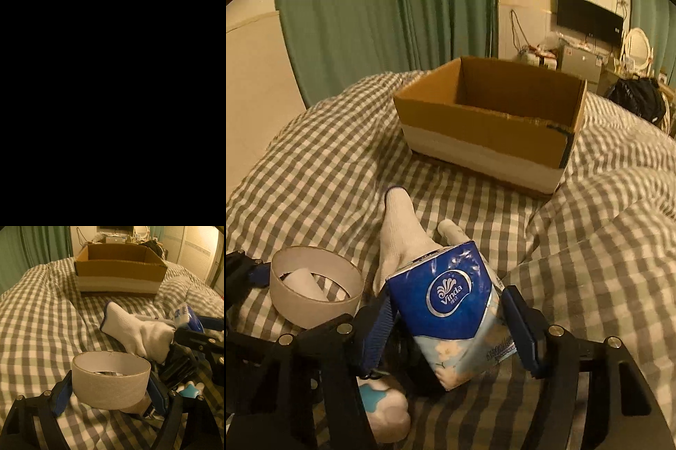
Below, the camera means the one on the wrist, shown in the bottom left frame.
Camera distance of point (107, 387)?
~6.5 cm
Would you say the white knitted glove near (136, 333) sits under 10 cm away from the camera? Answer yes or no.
no
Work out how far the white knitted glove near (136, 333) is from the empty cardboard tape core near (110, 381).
~10.5 cm
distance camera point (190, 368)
~10.3 cm
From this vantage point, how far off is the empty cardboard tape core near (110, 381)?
~6.5 cm
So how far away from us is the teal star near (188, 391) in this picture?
~9.2 cm
